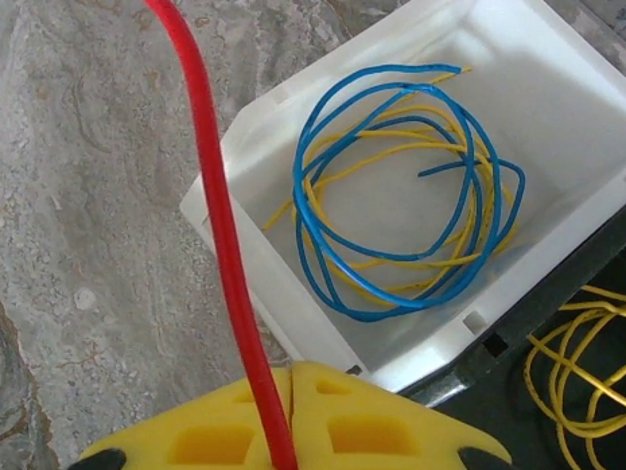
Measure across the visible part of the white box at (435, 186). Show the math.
True span: about 12.1 cm
Endpoints: (319, 59), (529, 289)
Span in the image = sqrt((529 - 319)^2 + (289 - 59)^2) = 311 px
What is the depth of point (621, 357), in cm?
25.4
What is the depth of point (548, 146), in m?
0.263
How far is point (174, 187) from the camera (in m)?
0.281
